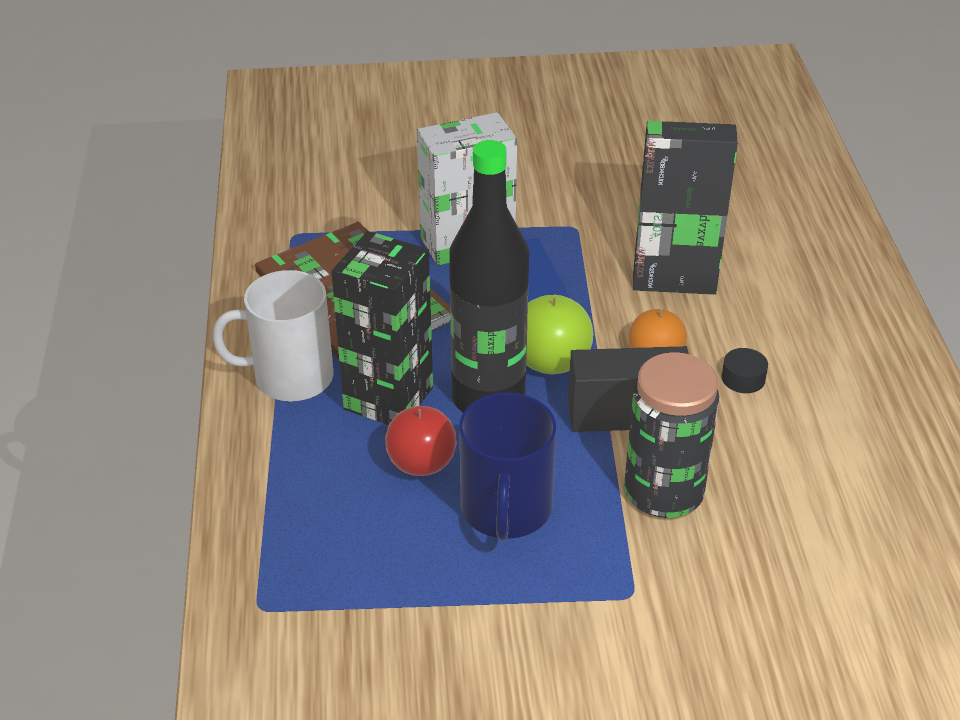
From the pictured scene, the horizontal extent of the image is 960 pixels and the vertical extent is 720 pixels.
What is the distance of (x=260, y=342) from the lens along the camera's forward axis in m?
1.42

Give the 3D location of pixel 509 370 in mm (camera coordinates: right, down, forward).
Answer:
(29, 10, 1401)

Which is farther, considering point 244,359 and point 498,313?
point 244,359

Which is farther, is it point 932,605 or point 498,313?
point 498,313

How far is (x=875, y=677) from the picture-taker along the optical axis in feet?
3.96

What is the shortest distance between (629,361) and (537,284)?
7.59 inches

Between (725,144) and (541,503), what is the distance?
430 mm

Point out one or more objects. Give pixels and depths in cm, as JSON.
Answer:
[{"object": "box", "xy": [383, 326], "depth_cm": 134.4}, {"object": "cap", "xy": [744, 370], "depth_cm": 146.1}]

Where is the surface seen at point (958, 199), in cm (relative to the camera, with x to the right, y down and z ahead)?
(93.2, -31.3, 276.2)

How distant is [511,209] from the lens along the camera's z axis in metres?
1.61

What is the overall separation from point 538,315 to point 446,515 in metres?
0.24

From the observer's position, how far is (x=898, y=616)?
1.25 m

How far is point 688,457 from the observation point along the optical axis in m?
1.28

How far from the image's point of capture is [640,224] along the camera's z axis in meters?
1.53

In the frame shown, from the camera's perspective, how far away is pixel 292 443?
1.42 m

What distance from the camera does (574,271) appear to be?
1.62m

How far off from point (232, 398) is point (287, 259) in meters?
0.22
